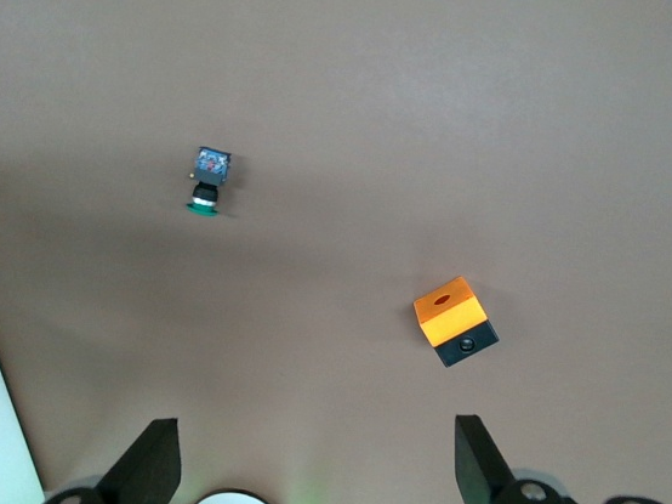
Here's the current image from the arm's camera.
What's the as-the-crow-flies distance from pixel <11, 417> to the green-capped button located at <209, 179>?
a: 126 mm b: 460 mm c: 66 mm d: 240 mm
b
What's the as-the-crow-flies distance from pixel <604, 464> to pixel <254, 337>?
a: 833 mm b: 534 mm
b
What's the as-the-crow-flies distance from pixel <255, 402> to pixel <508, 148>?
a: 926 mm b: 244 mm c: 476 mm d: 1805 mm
c
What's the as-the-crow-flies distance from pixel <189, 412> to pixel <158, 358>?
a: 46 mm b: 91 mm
b
